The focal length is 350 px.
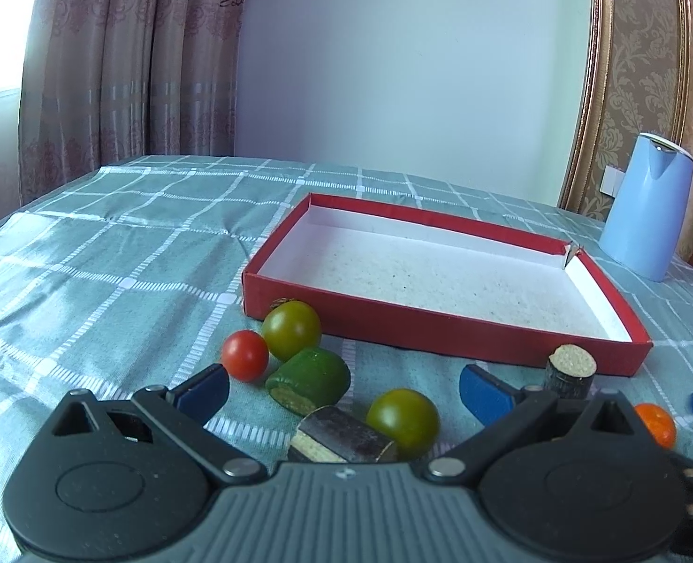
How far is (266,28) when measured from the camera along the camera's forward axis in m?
1.02

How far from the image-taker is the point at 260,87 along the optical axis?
1.14 m

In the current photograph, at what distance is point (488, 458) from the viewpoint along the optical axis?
62mm

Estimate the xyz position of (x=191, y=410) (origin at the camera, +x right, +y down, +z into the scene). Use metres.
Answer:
(-0.050, 0.042, 0.100)

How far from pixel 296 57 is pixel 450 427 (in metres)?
1.27

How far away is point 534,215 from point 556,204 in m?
0.59

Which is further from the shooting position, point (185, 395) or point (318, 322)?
point (318, 322)

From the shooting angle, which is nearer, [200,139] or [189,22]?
[189,22]

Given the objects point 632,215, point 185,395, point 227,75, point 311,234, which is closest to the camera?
point 185,395

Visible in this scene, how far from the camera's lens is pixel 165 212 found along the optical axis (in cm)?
36.3

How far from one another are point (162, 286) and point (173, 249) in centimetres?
6.4

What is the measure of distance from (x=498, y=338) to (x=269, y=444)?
151 mm

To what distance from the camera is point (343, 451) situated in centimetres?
11.6

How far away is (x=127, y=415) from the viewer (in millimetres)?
77

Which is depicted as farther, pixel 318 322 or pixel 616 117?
pixel 616 117

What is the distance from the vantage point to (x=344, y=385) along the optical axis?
164mm

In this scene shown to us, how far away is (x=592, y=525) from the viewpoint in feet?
0.12

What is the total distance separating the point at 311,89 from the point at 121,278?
109.4cm

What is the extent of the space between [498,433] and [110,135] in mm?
992

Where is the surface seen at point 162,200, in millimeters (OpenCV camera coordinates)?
(-237, -105, 397)

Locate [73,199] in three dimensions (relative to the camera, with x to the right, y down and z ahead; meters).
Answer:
(-0.399, -0.121, 0.385)

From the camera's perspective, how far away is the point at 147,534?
0.04m

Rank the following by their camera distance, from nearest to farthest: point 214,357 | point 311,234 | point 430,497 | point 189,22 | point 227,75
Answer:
1. point 430,497
2. point 214,357
3. point 311,234
4. point 189,22
5. point 227,75
